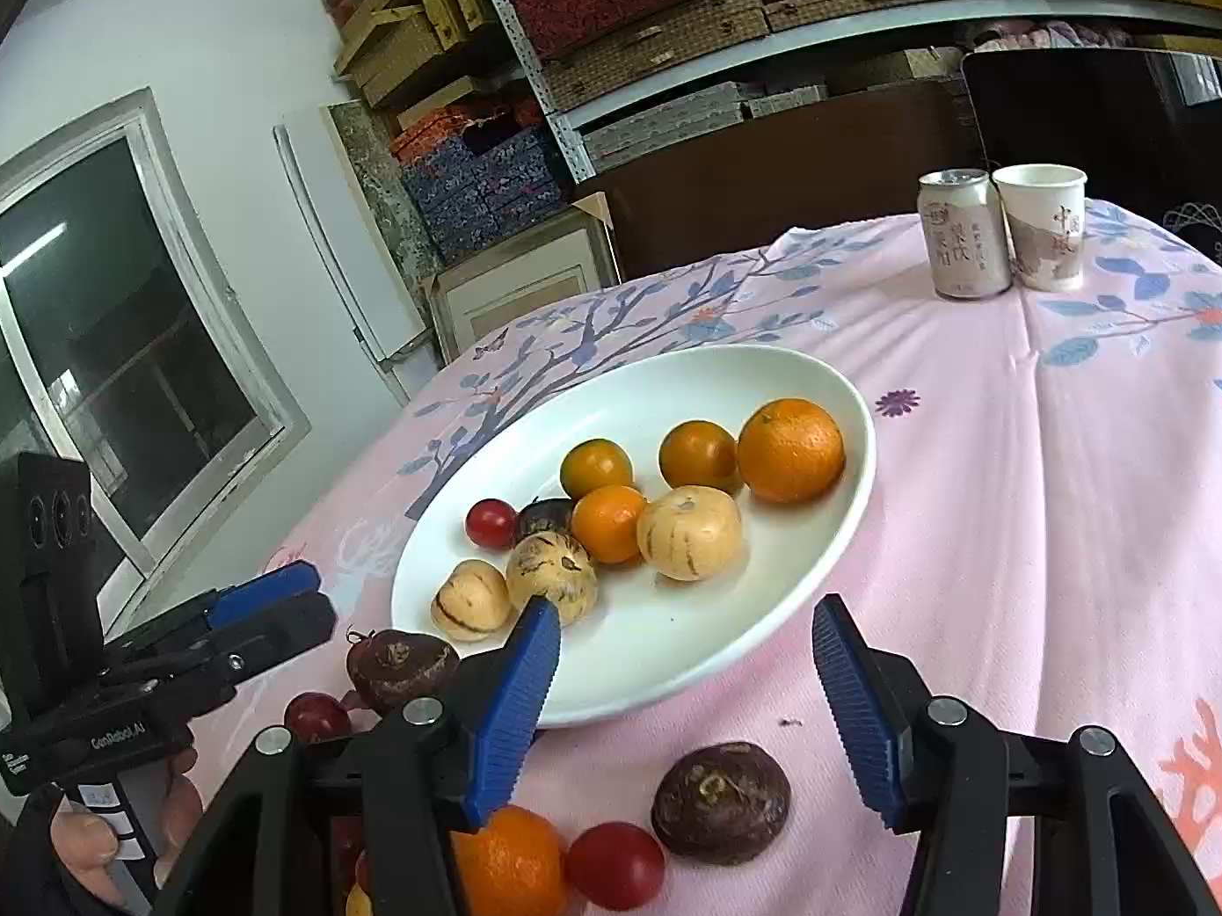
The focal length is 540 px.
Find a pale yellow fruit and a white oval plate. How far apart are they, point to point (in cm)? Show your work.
Pale yellow fruit: at (692, 530), depth ≈ 21.0 cm
White oval plate: at (652, 637), depth ≈ 21.2 cm
Gap across the image ≈ 4.7 cm
Depth gap = 21.2 - 21.0 = 0.2 cm
Distance = √(gap across the image² + depth gap²) = √(4.7² + 0.2²) = 4.7 cm
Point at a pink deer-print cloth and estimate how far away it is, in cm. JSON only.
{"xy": [1126, 514], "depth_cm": 16.1}
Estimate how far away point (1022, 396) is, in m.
0.245
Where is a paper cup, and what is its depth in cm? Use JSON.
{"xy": [1043, 197], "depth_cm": 27.0}
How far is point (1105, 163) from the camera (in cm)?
68.3
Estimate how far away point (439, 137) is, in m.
1.273
